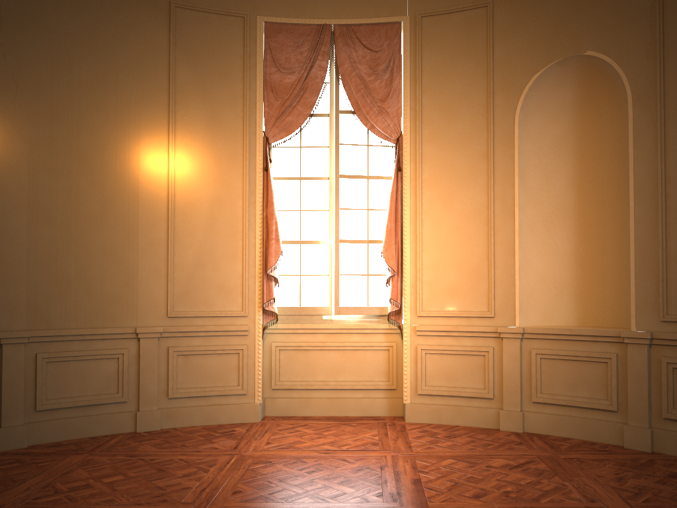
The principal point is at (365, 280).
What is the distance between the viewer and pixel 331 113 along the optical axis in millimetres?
5711

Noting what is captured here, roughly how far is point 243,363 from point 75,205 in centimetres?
194

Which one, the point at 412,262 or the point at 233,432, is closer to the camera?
the point at 233,432

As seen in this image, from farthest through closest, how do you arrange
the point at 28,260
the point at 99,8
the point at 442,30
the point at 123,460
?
1. the point at 442,30
2. the point at 99,8
3. the point at 28,260
4. the point at 123,460

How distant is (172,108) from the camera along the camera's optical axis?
5200 mm

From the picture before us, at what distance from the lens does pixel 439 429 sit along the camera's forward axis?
5071 millimetres

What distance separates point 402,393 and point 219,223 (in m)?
2.35

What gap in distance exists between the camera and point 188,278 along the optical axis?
5238 mm

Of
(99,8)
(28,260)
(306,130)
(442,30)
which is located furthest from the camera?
(306,130)

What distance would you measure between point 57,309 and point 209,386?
4.64 ft

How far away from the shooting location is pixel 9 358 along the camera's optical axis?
4420 millimetres

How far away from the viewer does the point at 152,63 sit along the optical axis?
5.15m

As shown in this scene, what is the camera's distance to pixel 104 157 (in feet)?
16.2

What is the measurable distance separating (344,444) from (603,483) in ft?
6.22

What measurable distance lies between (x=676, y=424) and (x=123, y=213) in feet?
15.3

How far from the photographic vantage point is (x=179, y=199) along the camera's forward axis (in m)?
5.22

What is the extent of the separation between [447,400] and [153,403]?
2.58 m

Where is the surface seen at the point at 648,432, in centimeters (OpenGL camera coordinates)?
(209, -112, -433)

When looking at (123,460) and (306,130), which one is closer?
(123,460)

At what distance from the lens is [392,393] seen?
5.66m

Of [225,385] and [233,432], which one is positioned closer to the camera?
[233,432]

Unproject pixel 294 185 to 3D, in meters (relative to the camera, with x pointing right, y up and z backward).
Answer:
(-0.69, 0.93, -5.72)

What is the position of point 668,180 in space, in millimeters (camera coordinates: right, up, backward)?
(2233, 744, -4327)
